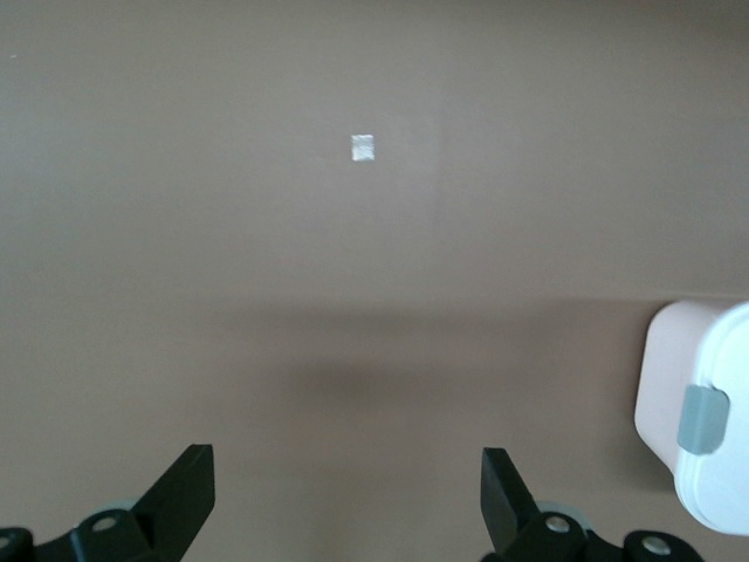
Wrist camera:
**Question:** fingertips to the lid @ (x=710, y=473), forward component along the gripper's axis only?
(a) 13 centimeters
(b) 26 centimeters
(c) 103 centimeters
(d) 52 centimeters
**Answer:** (b) 26 centimeters

**Question:** Gripper-frame vertical error to the lid @ (x=710, y=473)?
(a) down: 14 centimeters
(b) up: 14 centimeters
**Answer:** (a) down: 14 centimeters

**Question:** How big is the sideways gap from the hand to the lid @ (x=710, y=473), and which way?
(a) right: 33 centimeters
(b) left: 33 centimeters
**Answer:** (a) right: 33 centimeters

